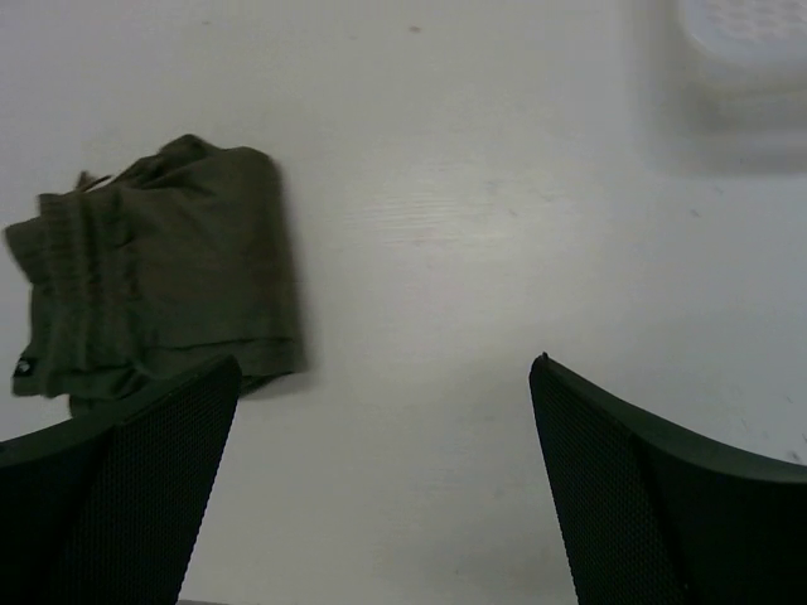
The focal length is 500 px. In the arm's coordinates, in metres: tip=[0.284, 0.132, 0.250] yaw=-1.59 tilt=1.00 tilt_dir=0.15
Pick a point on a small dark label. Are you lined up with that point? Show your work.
Small dark label: at (27, 364)
Spot straight below the gripper: (476, 359)
Gap right in the image ≈ -0.355 m
Gap up in the image ≈ -0.007 m
Image right, in the arm's axes = (cos(yaw), sin(yaw)) = (cos(-1.59), sin(-1.59)) = (-0.019, -1.000)
Image up, in the arm's axes = (-sin(yaw), cos(yaw)) = (1.000, -0.019)
Move = gap right * image right + gap up * image up = -0.355 * (-0.019, -1.000) + (-0.007) * (1.000, -0.019) = (0.000, 0.355) m
New position = tip + move = (0.284, 0.132) + (0.000, 0.355) = (0.284, 0.487) m
Distance to move = sqrt(0.000^2 + 0.355^2) = 0.355 m
Lined up (within 0.02 m)? 0.355 >= 0.02, so no
